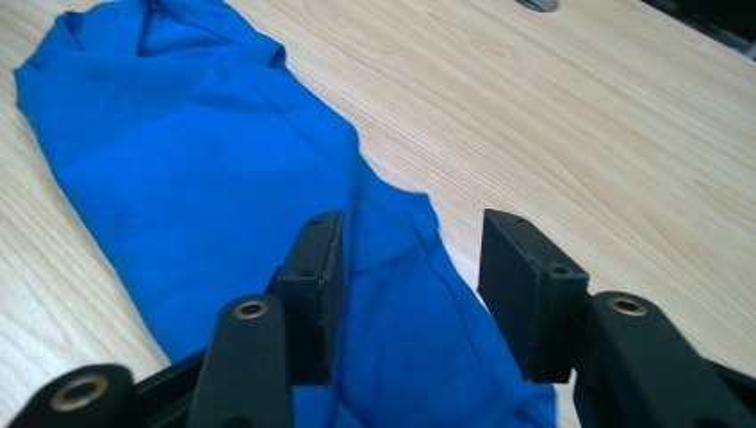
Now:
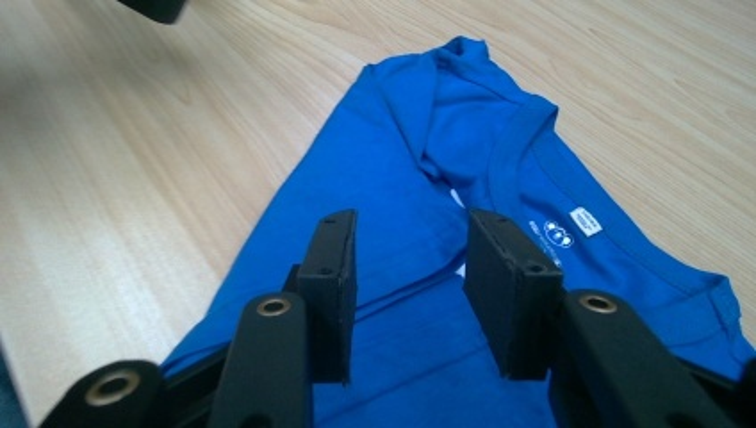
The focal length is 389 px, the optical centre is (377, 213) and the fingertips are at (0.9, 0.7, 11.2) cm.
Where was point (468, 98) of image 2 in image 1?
[187, 44]
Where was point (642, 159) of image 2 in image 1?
[386, 92]
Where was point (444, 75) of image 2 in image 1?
[159, 20]
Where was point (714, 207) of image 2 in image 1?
[447, 131]
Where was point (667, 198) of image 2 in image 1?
[405, 128]
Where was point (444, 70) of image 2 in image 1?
[159, 14]
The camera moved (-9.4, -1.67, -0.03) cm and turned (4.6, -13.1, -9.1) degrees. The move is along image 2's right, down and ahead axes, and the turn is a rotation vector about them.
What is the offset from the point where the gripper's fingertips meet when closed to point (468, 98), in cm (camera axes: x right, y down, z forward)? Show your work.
Same point in image 1: (187, 44)
Lens distortion: small
With the camera's turn undone = (187, 44) rotated by (-4.6, 13.1, 9.1) degrees = (314, 72)
Parallax in x = 314 - 468 = -154 px
Pixels from centre = 314 - 377 = -63 px
Depth = (focal length × move right - pixels from centre × move ahead) / parallax = (389 × (-9.4) - (-63) × (-0.03)) / (-154) = (-3656.6 - 1.89) / (-154) = -3658.49 / (-154) = 23.8 cm
Right of the camera = (x - centre x) × depth / focal length = (468 - 377) × 23.8 / 389 = 5.6 cm
Down from the camera = (y - centre y) × depth / focal length = (98 - 213) × 23.8 / 389 = -7.0 cm
From the fingertips = (right, down, depth) - fingertips = (5.6, -7.0, 23.8) - (0.9, 0.7, 11.2) = (4.7, -7.7, 12.6) cm
Between the fingers? no
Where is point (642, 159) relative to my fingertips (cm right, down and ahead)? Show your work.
Same point in image 1: (386, 92)
Lens distortion: small
With the camera's turn undone = (386, 92) rotated by (-4.6, 13.1, 9.1) degrees = (493, 132)
Parallax in x = 493 - 642 = -149 px
Pixels from centre = 493 - 377 = 116 px
Depth = (focal length × move right - pixels from centre × move ahead) / parallax = (389 × (-9.4) - 116 × (-0.03)) / (-149) = (-3656.6 - (-3.48)) / (-149) = -3653.12 / (-149) = 24.5 cm
Right of the camera ≈ 16.9 cm
Down from the camera ≈ -3.5 cm
From the fingertips = (right, down, depth) - fingertips = (16.9, -3.5, 24.5) - (0.9, 0.7, 11.2) = (16.0, -4.2, 13.3) cm
Between the fingers? no
